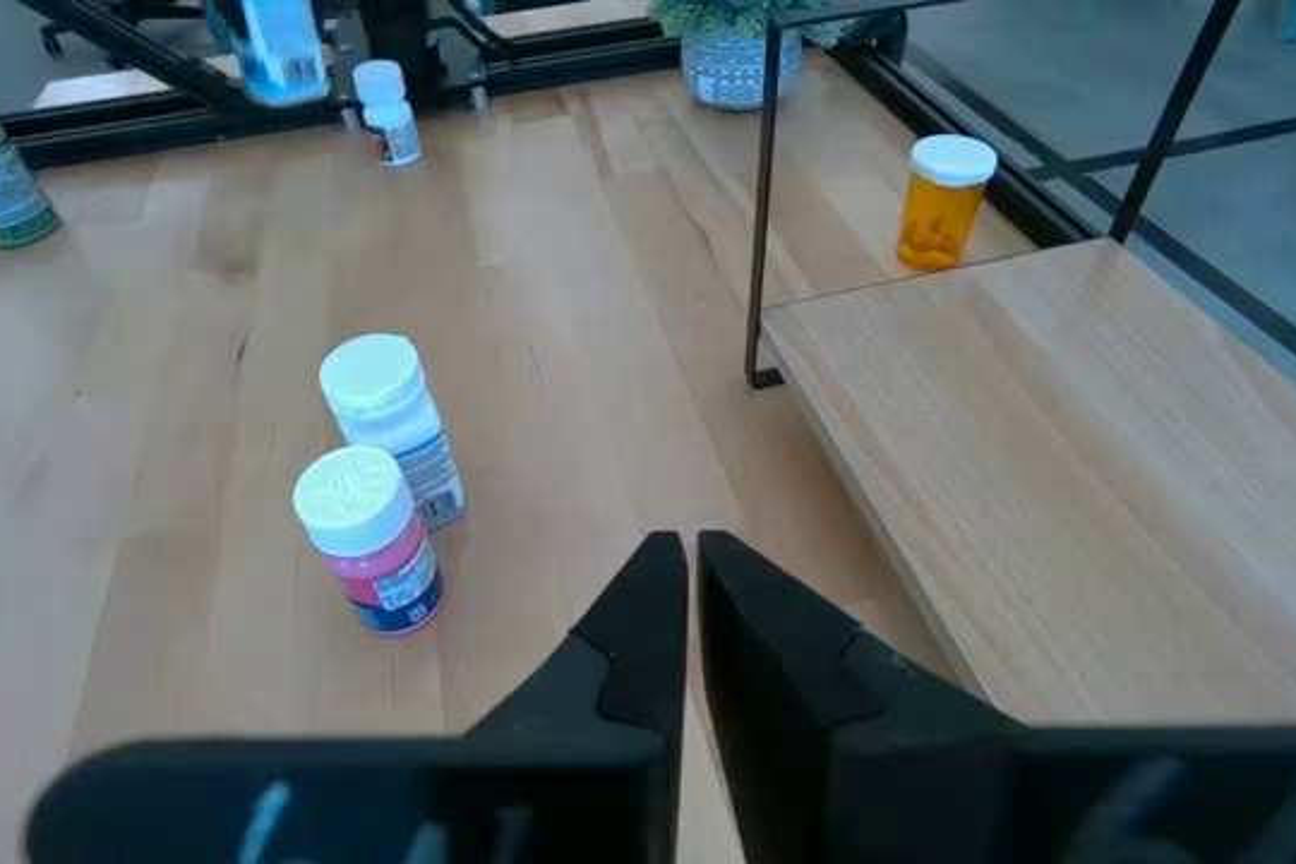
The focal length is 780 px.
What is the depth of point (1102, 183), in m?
2.075
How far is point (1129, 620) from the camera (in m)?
0.249
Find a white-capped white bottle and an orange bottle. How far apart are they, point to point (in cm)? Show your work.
White-capped white bottle: pixel (380, 404), depth ≈ 29.6 cm
Orange bottle: pixel (951, 157), depth ≈ 42.3 cm
Difference across the image ≈ 30.5 cm
Depth difference = 42.3 − 29.6 = 12.7 cm
Distance = √(difference across the image² + depth difference²) = √(30.5² + 12.7²) = 33.0 cm
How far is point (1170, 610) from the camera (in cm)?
25.2
